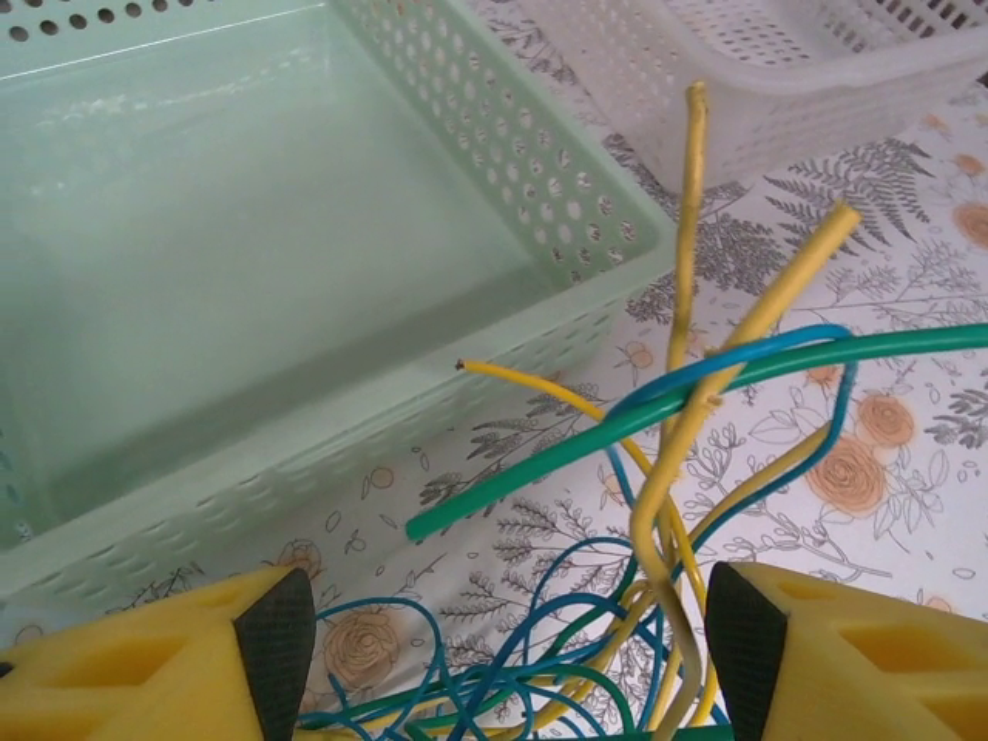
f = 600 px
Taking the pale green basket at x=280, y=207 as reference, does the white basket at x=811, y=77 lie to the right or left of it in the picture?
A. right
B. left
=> A.
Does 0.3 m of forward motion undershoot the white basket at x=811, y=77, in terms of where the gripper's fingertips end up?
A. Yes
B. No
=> B.
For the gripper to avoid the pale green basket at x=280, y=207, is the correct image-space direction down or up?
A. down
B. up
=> A.
